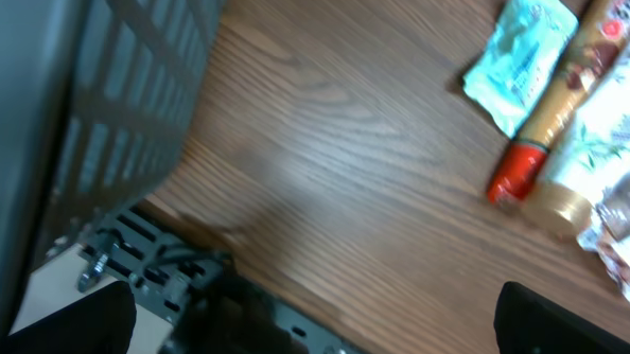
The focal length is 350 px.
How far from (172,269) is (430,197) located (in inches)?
10.24

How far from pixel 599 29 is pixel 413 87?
7.31 inches

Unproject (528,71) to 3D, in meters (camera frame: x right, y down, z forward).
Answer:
(0.205, -0.101, 0.333)

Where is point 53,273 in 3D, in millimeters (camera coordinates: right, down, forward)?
(-246, 91, 316)

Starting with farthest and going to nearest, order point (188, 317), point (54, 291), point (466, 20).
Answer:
point (466, 20)
point (54, 291)
point (188, 317)

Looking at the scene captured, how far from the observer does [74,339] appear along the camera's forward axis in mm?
72

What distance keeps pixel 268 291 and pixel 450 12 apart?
0.332 m

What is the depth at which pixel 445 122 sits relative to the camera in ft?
1.172

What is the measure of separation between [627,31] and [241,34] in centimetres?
36.9

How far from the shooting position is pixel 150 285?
0.302 meters

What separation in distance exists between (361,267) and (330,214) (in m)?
0.064

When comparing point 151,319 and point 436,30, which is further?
point 436,30

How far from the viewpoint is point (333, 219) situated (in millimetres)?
348

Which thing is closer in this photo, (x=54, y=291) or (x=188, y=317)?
(x=188, y=317)

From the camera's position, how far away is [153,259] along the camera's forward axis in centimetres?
30.1

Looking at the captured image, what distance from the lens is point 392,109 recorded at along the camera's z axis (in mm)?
350

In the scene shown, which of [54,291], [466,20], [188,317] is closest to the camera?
[188,317]

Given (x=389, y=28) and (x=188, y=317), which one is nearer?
(x=188, y=317)

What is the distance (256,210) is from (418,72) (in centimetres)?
21.5

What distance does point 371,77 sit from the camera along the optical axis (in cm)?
34.6

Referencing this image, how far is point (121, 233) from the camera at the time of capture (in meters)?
0.310

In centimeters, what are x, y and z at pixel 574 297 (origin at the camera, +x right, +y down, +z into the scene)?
(28.8, 13.4, 38.3)

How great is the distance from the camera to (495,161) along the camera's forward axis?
366 mm
